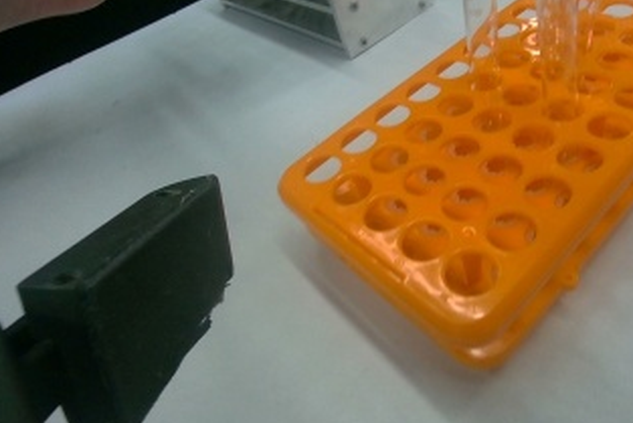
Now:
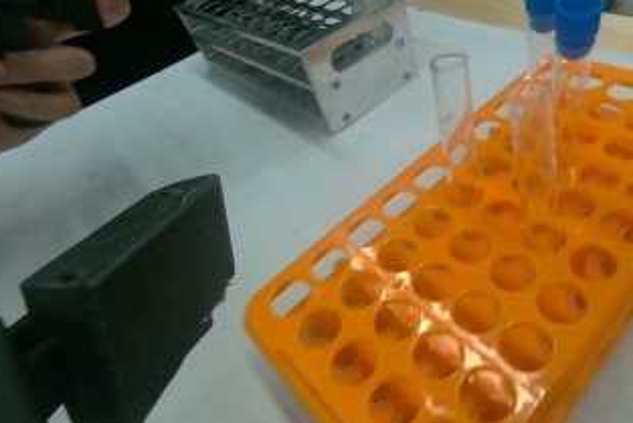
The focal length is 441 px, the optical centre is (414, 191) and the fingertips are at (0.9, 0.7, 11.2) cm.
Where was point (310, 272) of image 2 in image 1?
[341, 148]
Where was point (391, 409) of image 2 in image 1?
[420, 246]
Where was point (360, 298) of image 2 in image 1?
[390, 165]
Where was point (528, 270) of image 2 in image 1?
[548, 134]
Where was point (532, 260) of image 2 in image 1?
[552, 127]
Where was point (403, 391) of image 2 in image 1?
[432, 230]
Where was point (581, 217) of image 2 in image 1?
[597, 94]
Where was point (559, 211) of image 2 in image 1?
[576, 89]
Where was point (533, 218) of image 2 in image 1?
[552, 96]
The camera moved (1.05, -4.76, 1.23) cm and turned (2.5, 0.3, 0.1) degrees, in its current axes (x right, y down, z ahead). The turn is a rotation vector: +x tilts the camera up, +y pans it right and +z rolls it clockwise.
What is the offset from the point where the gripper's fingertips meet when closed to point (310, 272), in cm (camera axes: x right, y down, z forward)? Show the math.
Same point in image 1: (341, 148)
Lens distortion: small
Corrected for the turn = (341, 148) rotated by (-2.5, -0.3, -0.1) degrees = (339, 167)
Parallax in y = 167 - 272 = -105 px
Pixels from centre = 167 - 191 = -24 px
Depth = (focal length · move down - pixels from centre · move ahead) / parallax = (441 · (-4.76) - (-24) · 1.23) / (-105) = (-2099.16 - (-29.52)) / (-105) = -2069.64 / (-105) = 19.7 cm
Right of the camera = (x - centre x) · depth / focal length = (310 - 414) · 19.7 / 441 = -4.6 cm
Down from the camera = (y - centre y) · depth / focal length = (272 - 191) · 19.7 / 441 = 3.6 cm
From the fingertips = (right, down, depth) - fingertips = (-4.6, 3.6, 19.7) - (0.9, 0.7, 11.2) = (-5.5, 2.9, 8.5) cm
Between the fingers? no
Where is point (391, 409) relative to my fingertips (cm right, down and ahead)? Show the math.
Same point in image 1: (420, 246)
Lens distortion: small
Corrected for the turn = (420, 246) rotated by (-2.5, -0.3, -0.1) degrees = (418, 266)
Parallax in y = 266 - 409 = -143 px
Pixels from centre = 266 - 191 = 75 px
Depth = (focal length · move down - pixels from centre · move ahead) / parallax = (441 · (-4.76) - 75 · 1.23) / (-143) = (-2099.16 - 92.25) / (-143) = -2191.41 / (-143) = 15.3 cm
Right of the camera = (x - centre x) · depth / focal length = (391 - 414) · 15.3 / 441 = -0.8 cm
Down from the camera = (y - centre y) · depth / focal length = (409 - 191) · 15.3 / 441 = 7.6 cm
From the fingertips = (right, down, depth) - fingertips = (-0.8, 7.6, 15.3) - (0.9, 0.7, 11.2) = (-1.7, 6.9, 4.1) cm
Between the fingers? no
